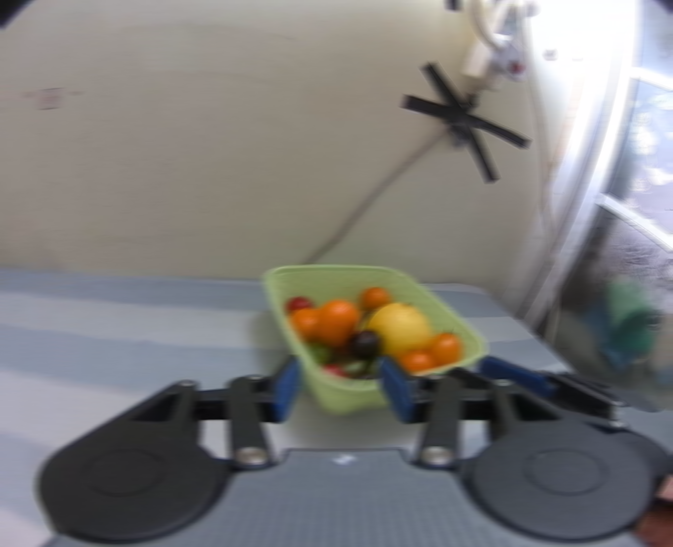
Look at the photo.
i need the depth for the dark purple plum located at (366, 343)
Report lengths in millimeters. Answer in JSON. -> {"result_mm": 243}
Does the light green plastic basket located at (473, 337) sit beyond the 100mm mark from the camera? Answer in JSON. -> {"result": true}
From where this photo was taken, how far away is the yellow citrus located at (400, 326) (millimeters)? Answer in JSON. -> {"result_mm": 259}
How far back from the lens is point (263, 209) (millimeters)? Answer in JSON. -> {"result_mm": 335}
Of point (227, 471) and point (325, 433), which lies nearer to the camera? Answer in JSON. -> {"result": "point (227, 471)"}
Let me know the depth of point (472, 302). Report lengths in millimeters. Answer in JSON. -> {"result_mm": 455}
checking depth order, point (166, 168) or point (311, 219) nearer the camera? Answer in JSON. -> {"result": "point (166, 168)"}
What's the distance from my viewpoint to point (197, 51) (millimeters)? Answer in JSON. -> {"result_mm": 213}
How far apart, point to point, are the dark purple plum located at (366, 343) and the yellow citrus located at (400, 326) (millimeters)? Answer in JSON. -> {"result_mm": 35}
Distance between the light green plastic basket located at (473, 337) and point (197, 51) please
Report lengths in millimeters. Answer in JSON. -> {"result_mm": 385}
